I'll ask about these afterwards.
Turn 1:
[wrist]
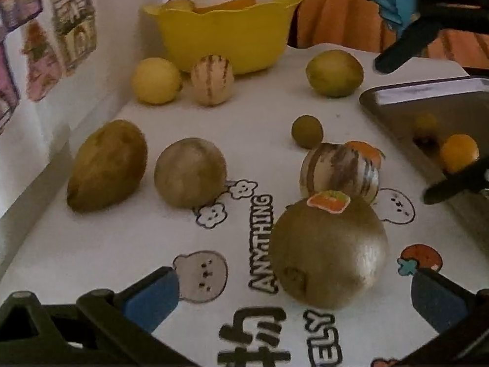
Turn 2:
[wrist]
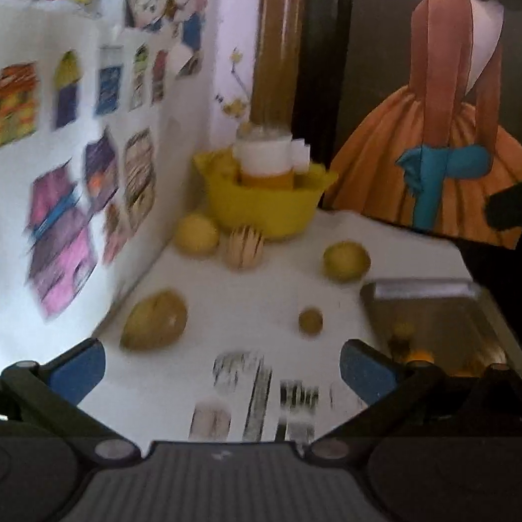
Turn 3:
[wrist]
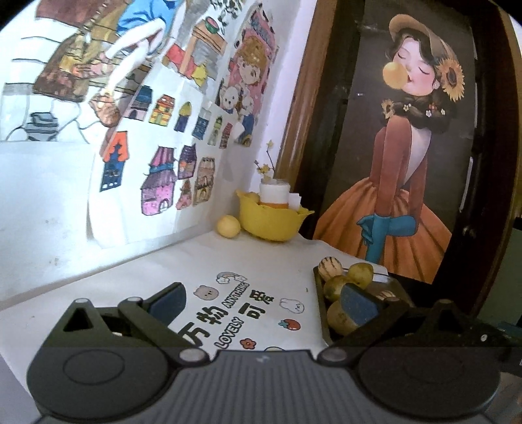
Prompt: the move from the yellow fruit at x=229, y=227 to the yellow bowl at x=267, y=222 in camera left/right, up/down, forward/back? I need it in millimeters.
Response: 93 mm to the right, 11 mm up, 30 mm forward

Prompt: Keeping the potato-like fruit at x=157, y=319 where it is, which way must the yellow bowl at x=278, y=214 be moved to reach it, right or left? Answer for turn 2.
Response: Left

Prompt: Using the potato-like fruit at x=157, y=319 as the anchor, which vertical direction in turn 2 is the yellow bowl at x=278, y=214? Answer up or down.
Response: Up

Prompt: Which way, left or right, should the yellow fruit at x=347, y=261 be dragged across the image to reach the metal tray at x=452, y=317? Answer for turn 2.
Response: Right

